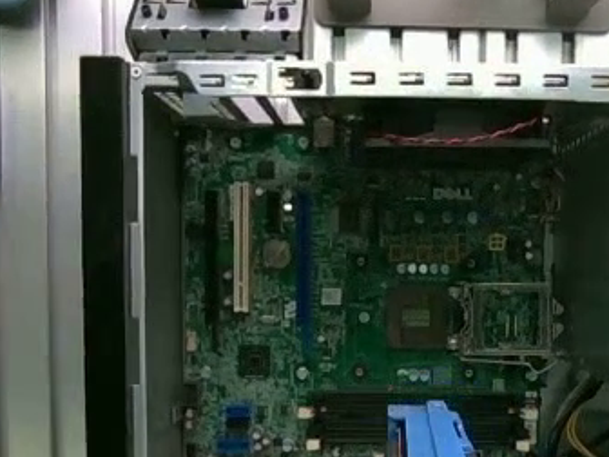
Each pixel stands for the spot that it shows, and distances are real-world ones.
The straight-line distance between the spot at <236, 193> and the spot at <493, 456> is 24.8cm.
Measured from the camera, the spot at <591, 133> is 40.0cm away.
Seen from the camera, the spot at <19, 454> lies at a depth of 52.1cm.
